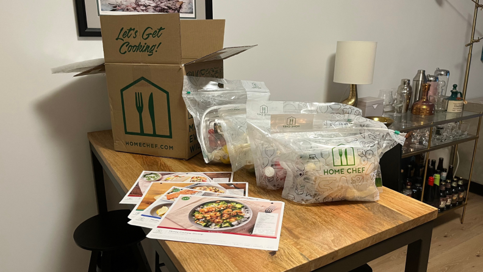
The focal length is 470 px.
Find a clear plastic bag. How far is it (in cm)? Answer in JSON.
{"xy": [325, 157], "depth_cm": 113.5}
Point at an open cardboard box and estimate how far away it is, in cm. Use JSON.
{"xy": [157, 78], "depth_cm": 141.1}
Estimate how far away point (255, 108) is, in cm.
131.4
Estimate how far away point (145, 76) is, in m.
1.427
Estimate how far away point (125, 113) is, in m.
1.499
